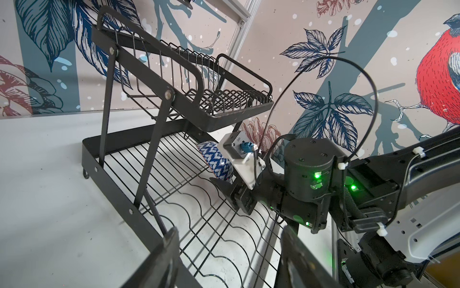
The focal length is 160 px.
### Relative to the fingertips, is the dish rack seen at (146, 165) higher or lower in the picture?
In the picture, the dish rack seen at (146, 165) appears higher than the fingertips.

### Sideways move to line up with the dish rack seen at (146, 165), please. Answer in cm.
10.4 centimeters left, more or less.

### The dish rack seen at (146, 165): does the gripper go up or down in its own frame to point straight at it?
In the gripper frame, pointing straight at the dish rack seen at (146, 165) requires the gripper to move down.

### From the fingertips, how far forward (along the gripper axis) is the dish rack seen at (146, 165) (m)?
Around 0.107 meters forward.

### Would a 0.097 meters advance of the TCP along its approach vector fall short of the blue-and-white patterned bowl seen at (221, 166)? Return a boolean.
true

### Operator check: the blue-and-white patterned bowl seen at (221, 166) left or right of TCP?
Looks like left.

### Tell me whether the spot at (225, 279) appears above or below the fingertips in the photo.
The spot at (225, 279) appears below the fingertips in the photo.

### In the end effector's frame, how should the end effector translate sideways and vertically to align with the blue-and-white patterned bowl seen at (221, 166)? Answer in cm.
Move the gripper 1.5 centimeters left and 10.3 centimeters down.

